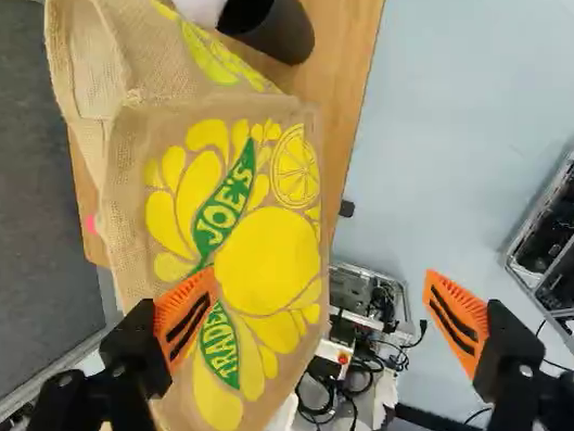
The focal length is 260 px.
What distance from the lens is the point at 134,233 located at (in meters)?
0.244

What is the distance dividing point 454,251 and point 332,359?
72.1 centimetres

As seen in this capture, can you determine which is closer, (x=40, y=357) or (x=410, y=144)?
(x=40, y=357)

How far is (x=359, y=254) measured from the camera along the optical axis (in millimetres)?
1198

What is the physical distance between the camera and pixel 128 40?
0.169 meters

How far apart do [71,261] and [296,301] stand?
0.631 meters

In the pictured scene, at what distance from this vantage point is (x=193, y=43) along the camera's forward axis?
0.228 m

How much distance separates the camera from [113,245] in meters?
0.234

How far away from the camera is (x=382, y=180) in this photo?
1.067 meters

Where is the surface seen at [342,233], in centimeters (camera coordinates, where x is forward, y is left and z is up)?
(119.9, -26.2, -8.6)

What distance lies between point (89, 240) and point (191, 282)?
67.4 cm

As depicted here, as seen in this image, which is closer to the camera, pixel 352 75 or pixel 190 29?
pixel 190 29

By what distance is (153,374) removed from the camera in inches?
4.74

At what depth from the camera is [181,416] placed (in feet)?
0.907

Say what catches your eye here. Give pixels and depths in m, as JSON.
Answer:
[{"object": "bag", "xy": [272, 261], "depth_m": 0.398}]

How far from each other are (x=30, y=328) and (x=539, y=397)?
93.3 cm

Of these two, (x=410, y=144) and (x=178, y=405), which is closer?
(x=178, y=405)

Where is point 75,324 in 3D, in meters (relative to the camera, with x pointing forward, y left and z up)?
(0.772, 0.575, -0.298)
